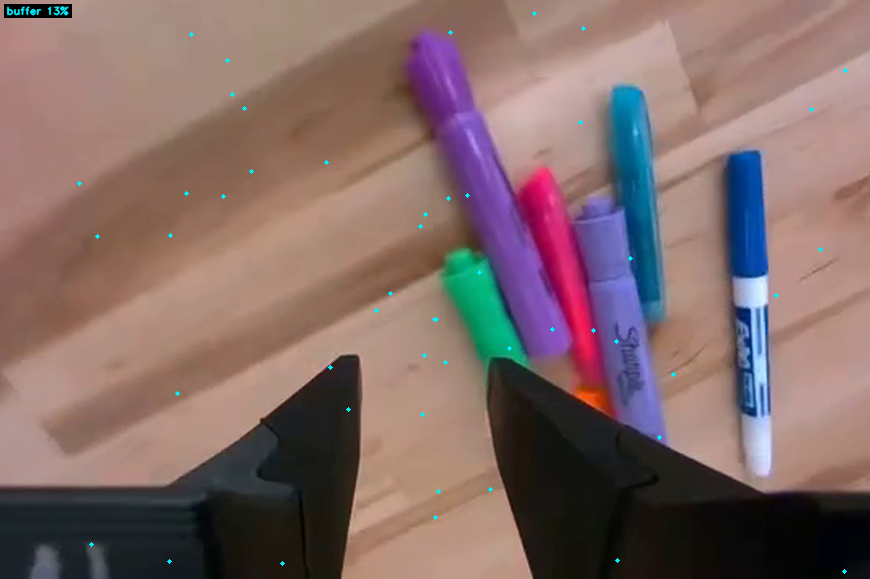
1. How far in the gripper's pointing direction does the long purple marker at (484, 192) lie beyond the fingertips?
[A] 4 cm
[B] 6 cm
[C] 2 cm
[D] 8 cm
D
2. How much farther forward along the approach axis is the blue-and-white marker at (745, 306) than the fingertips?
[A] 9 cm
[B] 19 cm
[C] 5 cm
A
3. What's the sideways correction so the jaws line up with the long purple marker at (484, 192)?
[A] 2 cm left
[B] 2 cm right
B
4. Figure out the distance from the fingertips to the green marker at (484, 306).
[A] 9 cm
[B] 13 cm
A
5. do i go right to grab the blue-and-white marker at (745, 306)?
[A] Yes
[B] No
A
